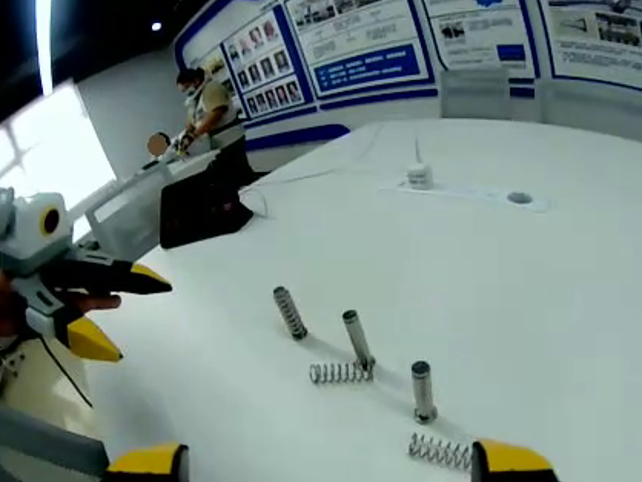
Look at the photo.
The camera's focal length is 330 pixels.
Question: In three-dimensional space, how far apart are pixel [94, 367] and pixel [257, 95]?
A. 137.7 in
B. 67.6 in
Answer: A

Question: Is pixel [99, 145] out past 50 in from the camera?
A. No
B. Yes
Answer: B

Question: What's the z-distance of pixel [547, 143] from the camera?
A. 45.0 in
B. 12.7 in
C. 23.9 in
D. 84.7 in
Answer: C

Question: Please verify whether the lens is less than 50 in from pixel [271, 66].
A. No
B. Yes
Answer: A

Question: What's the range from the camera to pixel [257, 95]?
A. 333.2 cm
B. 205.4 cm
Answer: A

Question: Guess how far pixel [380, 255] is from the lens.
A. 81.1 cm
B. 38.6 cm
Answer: B

